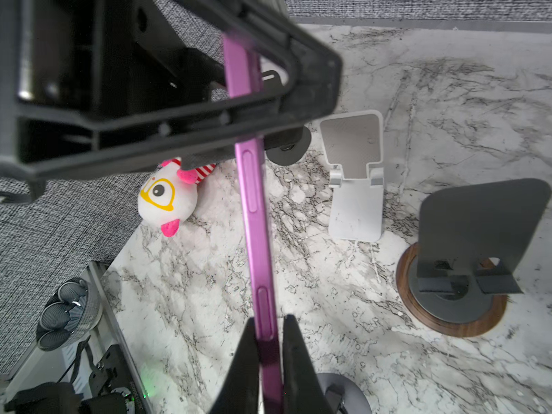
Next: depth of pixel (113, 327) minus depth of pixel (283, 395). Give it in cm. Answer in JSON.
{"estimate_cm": 34.3}

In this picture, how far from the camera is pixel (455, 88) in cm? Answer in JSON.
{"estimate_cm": 32.7}

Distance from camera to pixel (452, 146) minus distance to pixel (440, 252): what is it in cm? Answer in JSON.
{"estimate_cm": 11.3}

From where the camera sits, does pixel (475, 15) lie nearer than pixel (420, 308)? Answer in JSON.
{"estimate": false}

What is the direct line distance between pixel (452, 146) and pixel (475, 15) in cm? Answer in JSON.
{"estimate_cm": 24.1}

